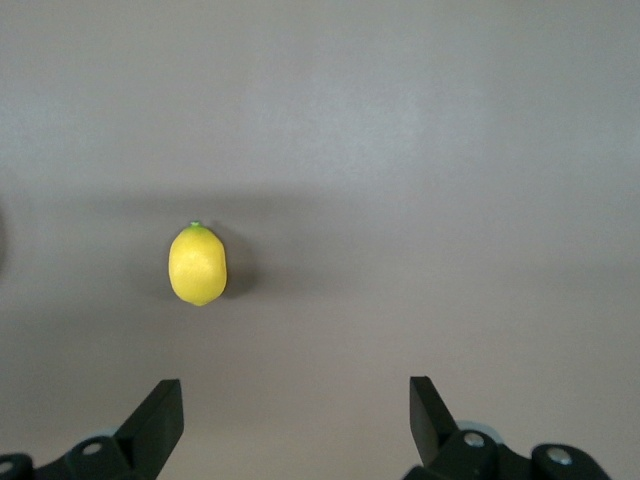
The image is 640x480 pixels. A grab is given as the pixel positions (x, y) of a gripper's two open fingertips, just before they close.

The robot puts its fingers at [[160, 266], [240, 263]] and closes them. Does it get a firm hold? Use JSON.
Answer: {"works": true}

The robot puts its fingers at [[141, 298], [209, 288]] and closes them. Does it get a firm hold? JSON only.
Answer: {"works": false, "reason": "finger_hits_object"}

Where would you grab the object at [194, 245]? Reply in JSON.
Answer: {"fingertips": [[165, 266], [235, 258]]}

